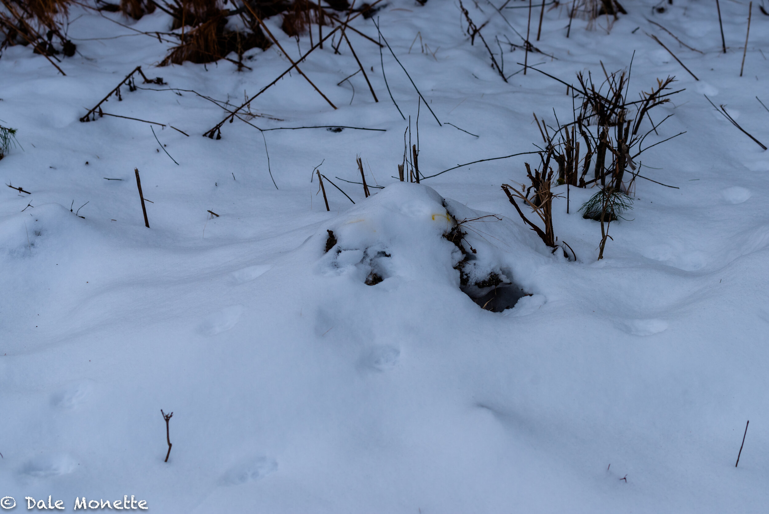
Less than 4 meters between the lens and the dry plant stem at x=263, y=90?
Yes.
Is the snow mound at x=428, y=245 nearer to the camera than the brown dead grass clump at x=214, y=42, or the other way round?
Between the snow mound at x=428, y=245 and the brown dead grass clump at x=214, y=42, the nearer to the camera turns out to be the snow mound.
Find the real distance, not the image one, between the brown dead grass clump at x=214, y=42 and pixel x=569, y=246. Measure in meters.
The 3D distance between the brown dead grass clump at x=214, y=42 and pixel x=569, y=246 comes to 1.70 meters.
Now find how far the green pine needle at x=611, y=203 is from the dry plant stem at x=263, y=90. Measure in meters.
The 3D distance between the dry plant stem at x=263, y=90 and the green pine needle at x=611, y=203 comes to 1.10 meters.
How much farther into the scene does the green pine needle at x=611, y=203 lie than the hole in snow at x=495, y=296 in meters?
The green pine needle at x=611, y=203 is farther from the camera than the hole in snow at x=495, y=296 by 0.21 meters.
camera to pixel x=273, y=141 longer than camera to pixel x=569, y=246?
Yes.
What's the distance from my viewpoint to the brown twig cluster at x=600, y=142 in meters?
From the viewpoint of this photo, the brown twig cluster at x=600, y=142 is 1.63 meters away.
